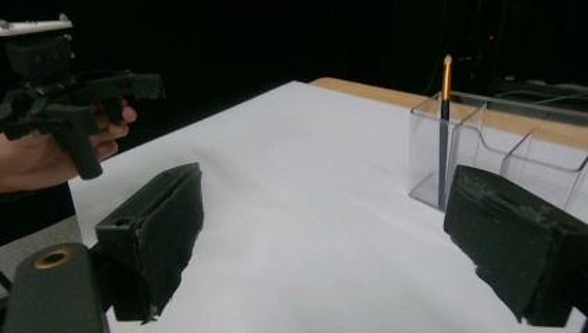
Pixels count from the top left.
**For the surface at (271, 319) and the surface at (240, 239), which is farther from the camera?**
surface at (240, 239)

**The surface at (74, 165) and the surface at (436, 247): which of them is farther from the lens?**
surface at (74, 165)

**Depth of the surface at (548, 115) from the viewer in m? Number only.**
0.25

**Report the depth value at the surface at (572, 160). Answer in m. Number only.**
0.24

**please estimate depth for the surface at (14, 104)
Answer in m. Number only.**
0.27

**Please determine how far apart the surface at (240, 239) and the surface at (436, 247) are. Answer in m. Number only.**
0.19

